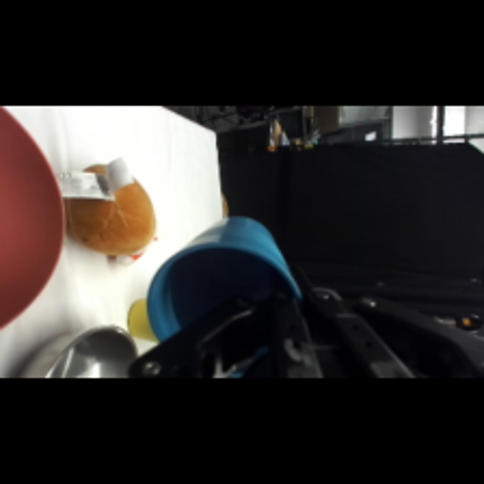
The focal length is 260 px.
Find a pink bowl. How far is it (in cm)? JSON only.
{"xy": [31, 199], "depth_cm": 20.9}
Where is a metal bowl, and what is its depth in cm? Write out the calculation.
Position in the image: (106, 351)
Endpoints: (42, 352), (135, 352)
Apparent size = 135 − 42 = 93 px
True size ≈ 10.6 cm
Distance from the camera = focal length × true size / apparent size = 260 × 10.6 / 93 = 29.6 cm
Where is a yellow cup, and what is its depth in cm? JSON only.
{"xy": [139, 320], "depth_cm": 38.1}
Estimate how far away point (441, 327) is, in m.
0.095
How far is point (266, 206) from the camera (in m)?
1.210
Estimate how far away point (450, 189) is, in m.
1.058
